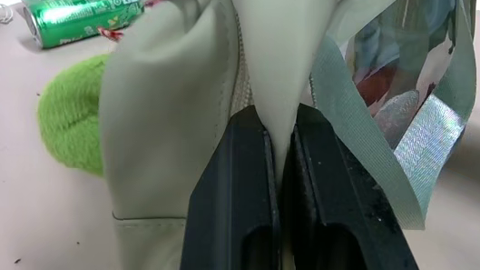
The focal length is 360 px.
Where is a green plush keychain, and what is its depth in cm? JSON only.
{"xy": [69, 100], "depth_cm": 11.8}
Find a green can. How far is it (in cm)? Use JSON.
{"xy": [63, 20], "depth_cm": 41.8}
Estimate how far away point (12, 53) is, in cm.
42.2
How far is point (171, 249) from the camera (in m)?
0.118
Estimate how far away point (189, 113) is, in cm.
10.7
